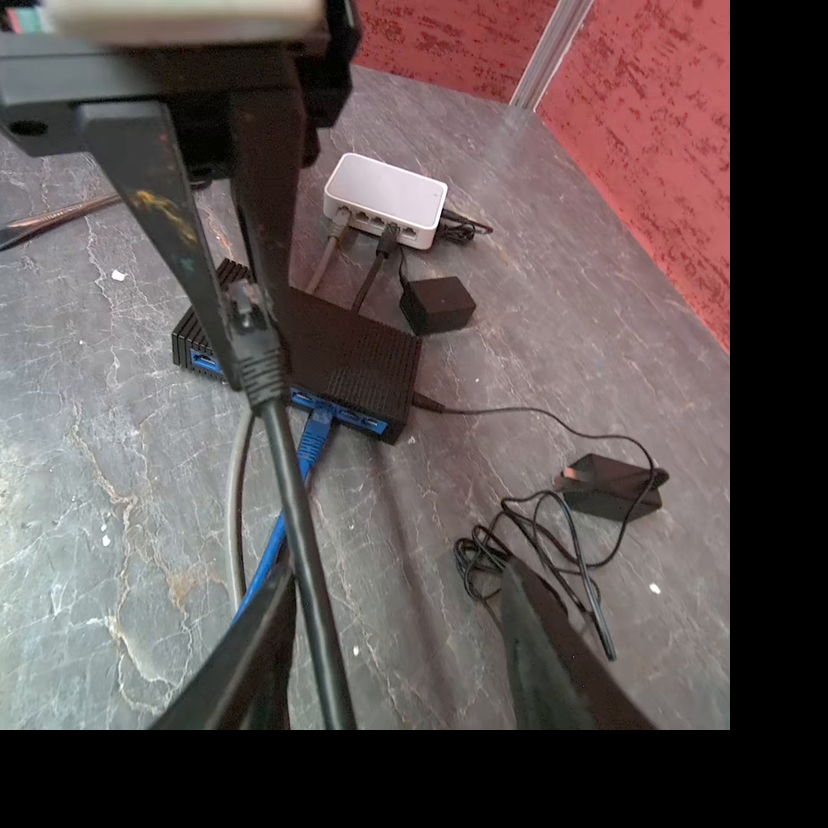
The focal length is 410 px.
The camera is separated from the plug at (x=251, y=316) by 0.124 meters.
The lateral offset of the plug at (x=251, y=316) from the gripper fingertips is 0.041 meters to the left.
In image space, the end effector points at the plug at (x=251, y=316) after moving up.
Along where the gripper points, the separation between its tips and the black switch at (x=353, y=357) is 0.166 meters.
